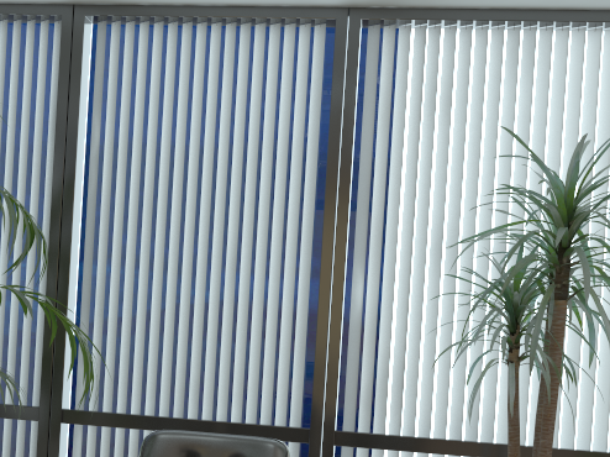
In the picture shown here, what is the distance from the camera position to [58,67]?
20.2 feet

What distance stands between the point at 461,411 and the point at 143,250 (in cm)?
194

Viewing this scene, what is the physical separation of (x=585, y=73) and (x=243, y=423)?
2.58 meters

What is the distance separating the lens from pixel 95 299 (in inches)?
239

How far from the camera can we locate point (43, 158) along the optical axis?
6188mm

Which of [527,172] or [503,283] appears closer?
[503,283]

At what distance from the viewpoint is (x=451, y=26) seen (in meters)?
6.05

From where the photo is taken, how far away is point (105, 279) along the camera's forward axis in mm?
6036

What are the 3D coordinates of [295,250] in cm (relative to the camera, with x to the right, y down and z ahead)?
(-5, 12, 599)

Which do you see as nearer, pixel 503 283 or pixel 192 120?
pixel 503 283

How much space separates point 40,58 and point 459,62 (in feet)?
7.66

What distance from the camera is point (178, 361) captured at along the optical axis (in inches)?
237

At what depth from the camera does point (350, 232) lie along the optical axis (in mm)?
6042

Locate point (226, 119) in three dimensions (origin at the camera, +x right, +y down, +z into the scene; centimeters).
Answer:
(-44, -60, 608)

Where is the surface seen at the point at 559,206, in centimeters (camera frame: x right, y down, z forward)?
(110, -9, 491)

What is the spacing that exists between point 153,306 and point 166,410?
1.92ft

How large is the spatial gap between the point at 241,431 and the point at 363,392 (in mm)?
697

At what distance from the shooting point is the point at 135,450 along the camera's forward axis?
5.97 metres

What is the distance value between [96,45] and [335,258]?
1826 mm

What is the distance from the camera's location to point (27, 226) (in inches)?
166
